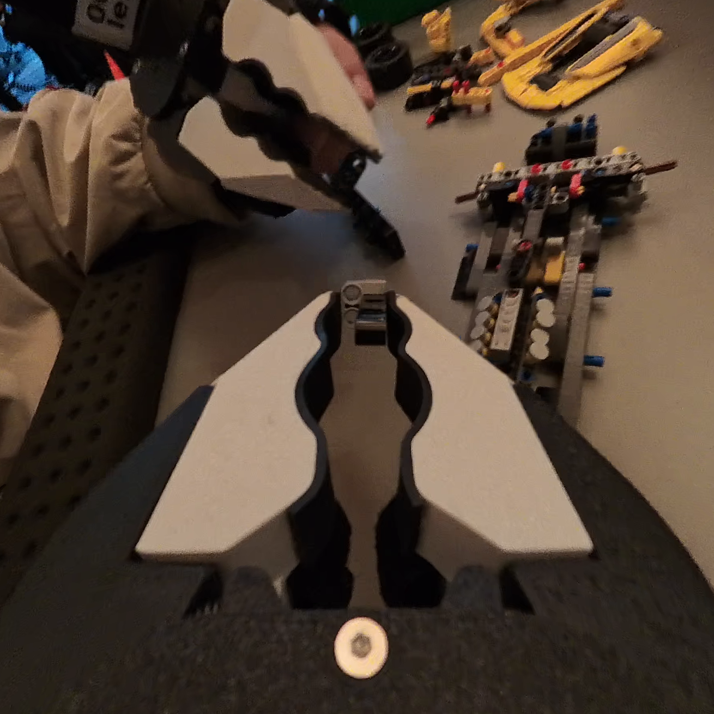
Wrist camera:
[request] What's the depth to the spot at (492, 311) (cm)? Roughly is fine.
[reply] Looks like 20 centimetres.
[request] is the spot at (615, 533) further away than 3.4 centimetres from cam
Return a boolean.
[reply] true
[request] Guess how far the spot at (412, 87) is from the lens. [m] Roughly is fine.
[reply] It's 0.37 metres away.
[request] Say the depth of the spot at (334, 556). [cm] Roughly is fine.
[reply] 21 centimetres.
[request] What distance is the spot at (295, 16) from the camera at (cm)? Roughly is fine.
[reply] 16 centimetres.
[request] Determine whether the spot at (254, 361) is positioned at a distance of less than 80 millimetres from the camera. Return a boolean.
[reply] false
